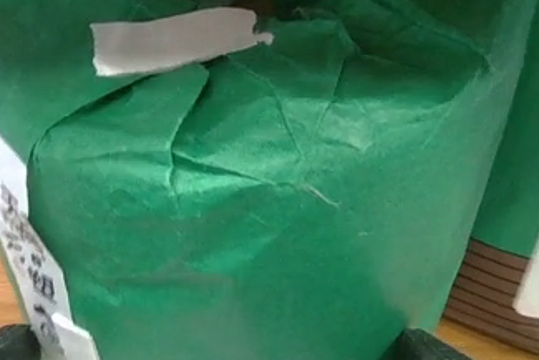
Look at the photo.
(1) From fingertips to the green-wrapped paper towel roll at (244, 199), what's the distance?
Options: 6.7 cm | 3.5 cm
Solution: 6.7 cm
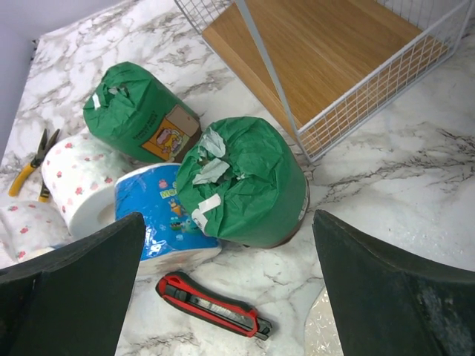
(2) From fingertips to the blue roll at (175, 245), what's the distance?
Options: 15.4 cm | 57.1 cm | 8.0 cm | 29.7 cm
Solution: 15.4 cm
